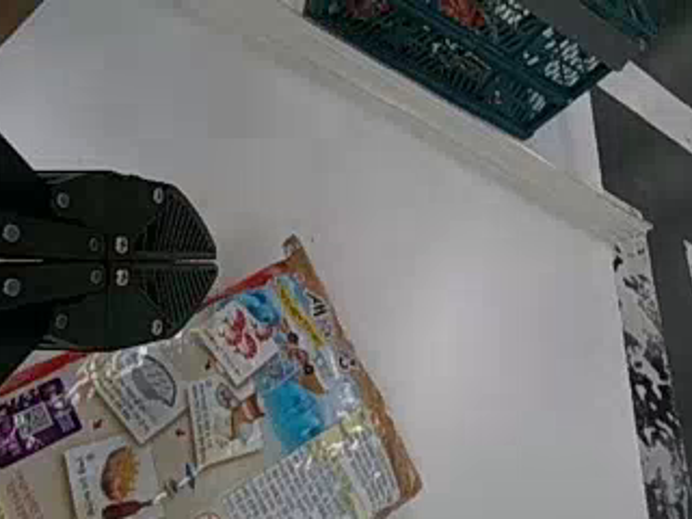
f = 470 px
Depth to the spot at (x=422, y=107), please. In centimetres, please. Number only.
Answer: 44.8
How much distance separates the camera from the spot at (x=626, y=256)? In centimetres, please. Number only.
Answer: 198.8
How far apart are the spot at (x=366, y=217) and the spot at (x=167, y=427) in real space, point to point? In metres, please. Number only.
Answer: 0.230
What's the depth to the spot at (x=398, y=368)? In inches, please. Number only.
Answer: 13.7
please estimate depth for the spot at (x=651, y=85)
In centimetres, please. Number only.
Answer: 299.7
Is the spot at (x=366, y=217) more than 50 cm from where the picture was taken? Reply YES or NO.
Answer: NO
